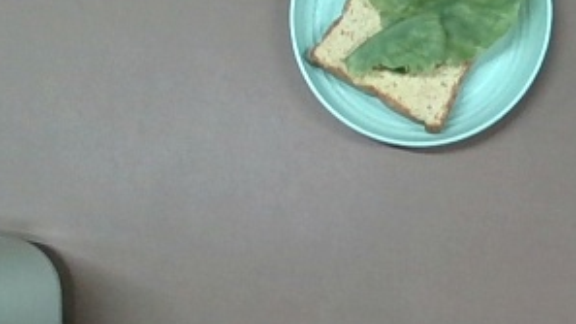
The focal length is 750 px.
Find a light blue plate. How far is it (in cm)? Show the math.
Position in the image: (507, 68)
Endpoints: (289, 15), (551, 15)
Apparent size = 551 - 289 = 262 px
Real size ≈ 20.0 cm
Distance from the camera = focal length · real size / apparent size = 750 · 20.0 / 262 = 57.3 cm
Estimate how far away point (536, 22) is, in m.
0.57
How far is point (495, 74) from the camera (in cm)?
57.9
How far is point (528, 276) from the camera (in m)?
0.59
